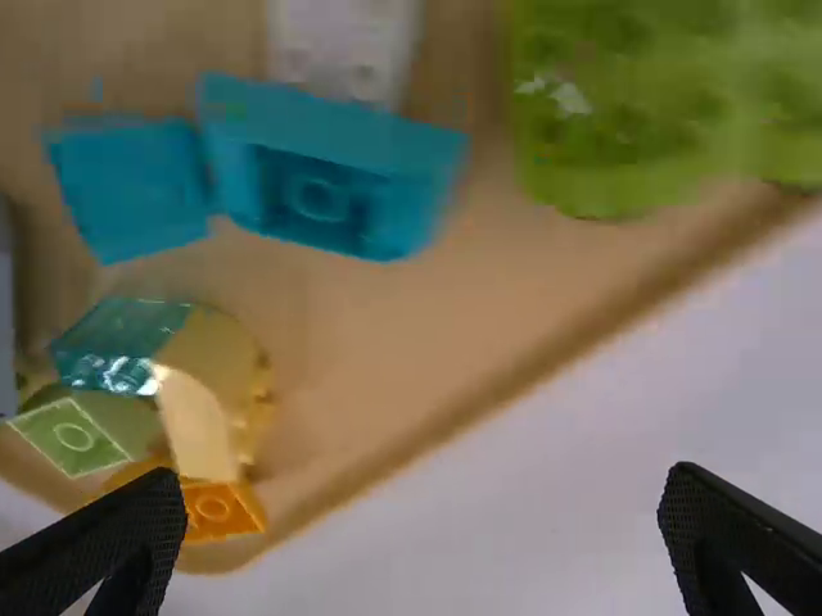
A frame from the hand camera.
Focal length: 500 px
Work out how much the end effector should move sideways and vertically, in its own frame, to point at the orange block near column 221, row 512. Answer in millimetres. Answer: Shift 77 millimetres to the left and 80 millimetres down.
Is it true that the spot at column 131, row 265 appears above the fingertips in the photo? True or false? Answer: True.
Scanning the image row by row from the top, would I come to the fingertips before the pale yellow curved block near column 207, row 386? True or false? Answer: False.
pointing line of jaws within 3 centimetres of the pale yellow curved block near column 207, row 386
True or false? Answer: False
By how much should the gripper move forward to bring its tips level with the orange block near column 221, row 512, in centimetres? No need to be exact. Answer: Something like 7 centimetres.
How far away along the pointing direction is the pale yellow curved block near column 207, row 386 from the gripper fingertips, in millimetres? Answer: It's 51 millimetres.
